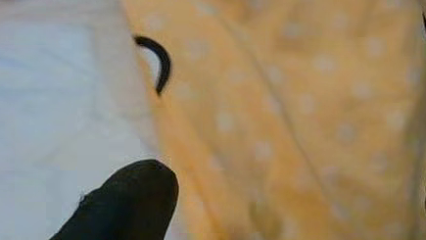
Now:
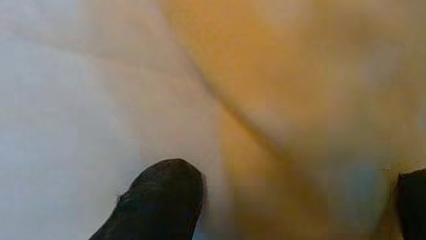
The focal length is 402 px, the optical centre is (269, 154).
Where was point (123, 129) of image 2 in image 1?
out of view
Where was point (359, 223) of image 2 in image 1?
out of view
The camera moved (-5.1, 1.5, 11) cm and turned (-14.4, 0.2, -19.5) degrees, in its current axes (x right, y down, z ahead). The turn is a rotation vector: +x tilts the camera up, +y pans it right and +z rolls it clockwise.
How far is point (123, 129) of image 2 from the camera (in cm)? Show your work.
Match in image 1: out of view, so can't triangulate
Estimated depth ≈ 9.8 cm
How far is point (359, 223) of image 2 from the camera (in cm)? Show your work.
Match in image 1: out of view, so can't triangulate
Estimated depth ≈ 9.6 cm
